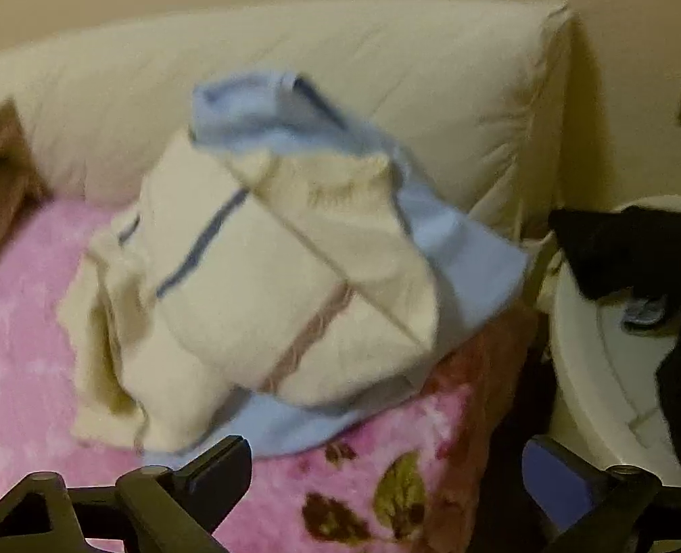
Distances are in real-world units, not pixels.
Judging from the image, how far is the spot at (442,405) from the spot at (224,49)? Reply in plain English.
498 mm
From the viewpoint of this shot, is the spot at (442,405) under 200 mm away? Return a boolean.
False
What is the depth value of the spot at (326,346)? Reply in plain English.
The spot at (326,346) sits about 423 mm away.
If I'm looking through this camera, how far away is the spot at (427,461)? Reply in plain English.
I'd estimate 436 mm.
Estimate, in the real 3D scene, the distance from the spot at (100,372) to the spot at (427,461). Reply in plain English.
They're about 357 mm apart.
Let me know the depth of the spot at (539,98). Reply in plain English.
524 mm.
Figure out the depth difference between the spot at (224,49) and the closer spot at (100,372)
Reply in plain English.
87 mm, approximately.
